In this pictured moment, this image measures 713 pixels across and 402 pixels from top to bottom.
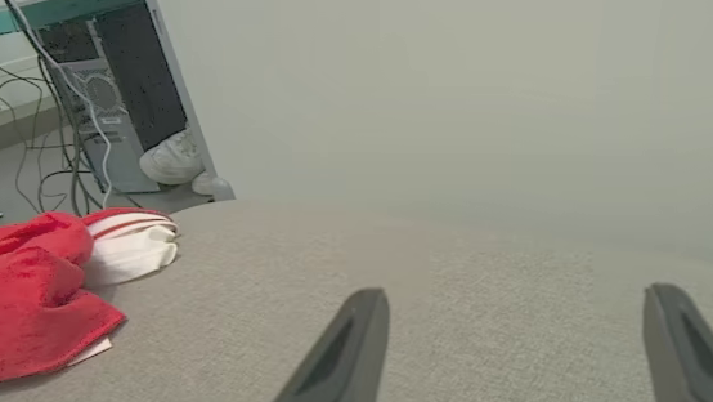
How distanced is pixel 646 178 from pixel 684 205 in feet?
0.16

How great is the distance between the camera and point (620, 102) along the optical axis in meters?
0.63

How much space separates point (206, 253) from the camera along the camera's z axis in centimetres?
54.3

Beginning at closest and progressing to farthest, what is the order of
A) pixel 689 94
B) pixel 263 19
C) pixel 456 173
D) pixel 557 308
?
pixel 557 308
pixel 689 94
pixel 456 173
pixel 263 19

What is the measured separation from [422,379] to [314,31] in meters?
0.62

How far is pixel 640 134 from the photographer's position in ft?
2.07

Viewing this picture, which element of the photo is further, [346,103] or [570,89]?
[346,103]

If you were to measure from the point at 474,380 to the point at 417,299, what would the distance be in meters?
0.10

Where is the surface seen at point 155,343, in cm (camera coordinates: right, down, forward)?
(-12.0, 8.8, 42.1)

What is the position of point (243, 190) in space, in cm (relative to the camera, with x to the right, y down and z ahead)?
(-17.5, -1.5, 110.5)

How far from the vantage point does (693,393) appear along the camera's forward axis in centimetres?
7.3

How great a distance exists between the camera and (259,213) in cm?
62.2

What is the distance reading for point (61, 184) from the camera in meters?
2.19

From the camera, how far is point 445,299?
39.2 cm

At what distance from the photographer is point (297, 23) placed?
0.87 metres

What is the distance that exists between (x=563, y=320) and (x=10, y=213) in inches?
77.54

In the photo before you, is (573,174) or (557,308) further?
(573,174)

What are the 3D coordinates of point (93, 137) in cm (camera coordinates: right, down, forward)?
(-66.9, -16.0, 188.1)

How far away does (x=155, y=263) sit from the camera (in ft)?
1.72

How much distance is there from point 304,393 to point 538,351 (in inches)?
10.28

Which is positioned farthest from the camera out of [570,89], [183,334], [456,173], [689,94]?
[456,173]

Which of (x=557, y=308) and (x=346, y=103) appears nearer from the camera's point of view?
(x=557, y=308)

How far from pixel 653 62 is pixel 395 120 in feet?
1.12
